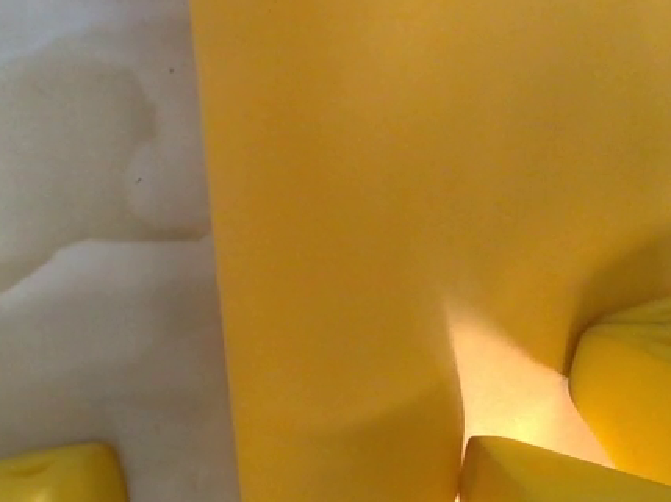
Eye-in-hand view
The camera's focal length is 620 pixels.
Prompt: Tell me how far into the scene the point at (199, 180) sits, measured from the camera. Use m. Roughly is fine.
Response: About 0.08 m.

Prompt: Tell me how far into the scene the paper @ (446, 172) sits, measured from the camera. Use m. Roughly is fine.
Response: About 0.09 m.

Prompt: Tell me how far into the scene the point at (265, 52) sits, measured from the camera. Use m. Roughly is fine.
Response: About 0.08 m.

